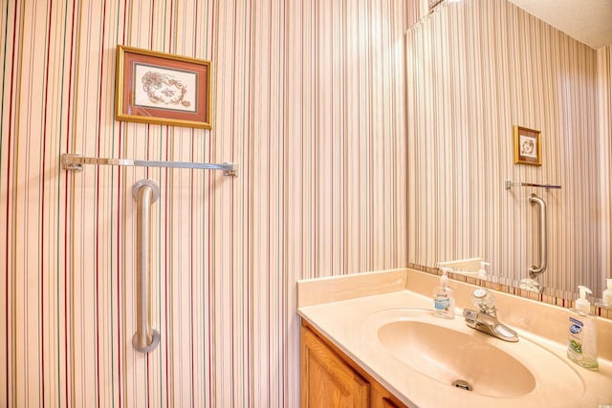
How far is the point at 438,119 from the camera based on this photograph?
1.13m

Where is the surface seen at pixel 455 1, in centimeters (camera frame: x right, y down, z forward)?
(60, -81, 107)

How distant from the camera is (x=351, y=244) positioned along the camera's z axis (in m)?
1.12

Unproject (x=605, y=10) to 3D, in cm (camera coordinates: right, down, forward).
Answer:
(73, -47, 66)

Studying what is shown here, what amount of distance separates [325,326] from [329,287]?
0.71 ft

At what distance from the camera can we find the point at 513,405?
522 millimetres

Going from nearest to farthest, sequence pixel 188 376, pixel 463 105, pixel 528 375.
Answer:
pixel 528 375
pixel 188 376
pixel 463 105

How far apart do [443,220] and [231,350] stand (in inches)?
37.8

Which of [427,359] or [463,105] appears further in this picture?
[463,105]

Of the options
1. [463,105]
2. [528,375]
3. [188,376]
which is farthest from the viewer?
[463,105]

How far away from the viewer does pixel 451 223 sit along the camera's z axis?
3.62 feet

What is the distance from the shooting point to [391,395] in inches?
23.8

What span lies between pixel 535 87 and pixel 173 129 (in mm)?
1146

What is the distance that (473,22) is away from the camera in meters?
1.02

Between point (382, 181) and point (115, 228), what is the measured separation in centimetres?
101

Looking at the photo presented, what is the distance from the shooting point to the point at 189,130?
89 centimetres

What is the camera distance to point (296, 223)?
1.03m

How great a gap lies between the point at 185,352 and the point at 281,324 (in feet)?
1.08

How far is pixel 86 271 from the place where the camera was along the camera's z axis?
0.77m

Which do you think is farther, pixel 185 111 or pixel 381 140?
pixel 381 140

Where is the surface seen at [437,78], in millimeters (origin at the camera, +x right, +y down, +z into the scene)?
(550, -524, 1125)

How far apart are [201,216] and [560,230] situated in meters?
1.10

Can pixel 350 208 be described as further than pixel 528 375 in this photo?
Yes
